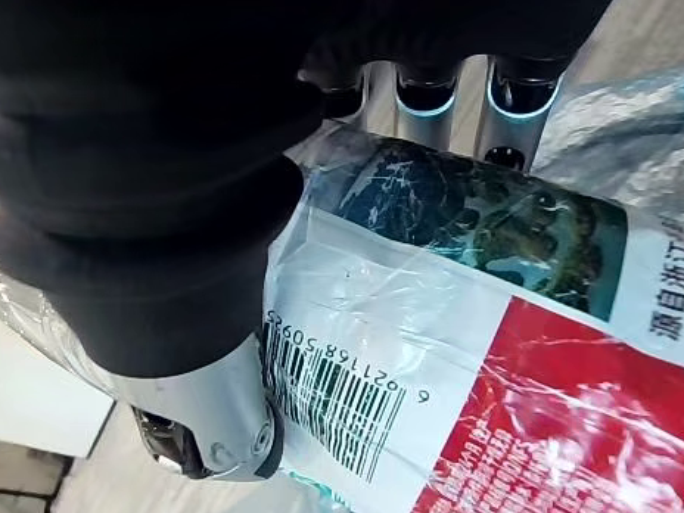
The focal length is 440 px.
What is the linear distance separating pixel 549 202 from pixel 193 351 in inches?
2.86

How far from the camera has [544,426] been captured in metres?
0.074

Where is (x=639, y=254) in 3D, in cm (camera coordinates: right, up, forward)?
(5.6, 0.0, 8.5)

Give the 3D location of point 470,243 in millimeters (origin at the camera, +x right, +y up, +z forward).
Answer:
(24, 2, 83)

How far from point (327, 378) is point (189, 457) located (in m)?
0.031

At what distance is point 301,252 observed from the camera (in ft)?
0.285

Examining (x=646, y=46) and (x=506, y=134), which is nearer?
(x=506, y=134)

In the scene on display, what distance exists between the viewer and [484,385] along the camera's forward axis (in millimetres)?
76

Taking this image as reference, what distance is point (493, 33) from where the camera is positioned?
61 millimetres

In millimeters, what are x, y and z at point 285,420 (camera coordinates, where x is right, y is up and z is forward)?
(-12, -34, 91)

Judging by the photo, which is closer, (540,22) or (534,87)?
(540,22)

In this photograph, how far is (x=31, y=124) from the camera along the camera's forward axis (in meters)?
0.047

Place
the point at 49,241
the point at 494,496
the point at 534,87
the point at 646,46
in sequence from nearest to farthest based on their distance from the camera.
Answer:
the point at 49,241 < the point at 494,496 < the point at 534,87 < the point at 646,46

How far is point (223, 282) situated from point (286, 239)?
0.027m

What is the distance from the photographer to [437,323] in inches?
3.12

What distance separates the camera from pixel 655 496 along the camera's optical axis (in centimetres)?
6.9

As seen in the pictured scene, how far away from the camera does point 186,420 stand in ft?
0.242

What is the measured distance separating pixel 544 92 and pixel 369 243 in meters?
0.064

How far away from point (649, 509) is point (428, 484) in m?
0.035

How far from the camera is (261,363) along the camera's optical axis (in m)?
0.086

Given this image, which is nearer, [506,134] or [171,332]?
[171,332]

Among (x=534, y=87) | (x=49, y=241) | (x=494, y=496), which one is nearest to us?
(x=49, y=241)
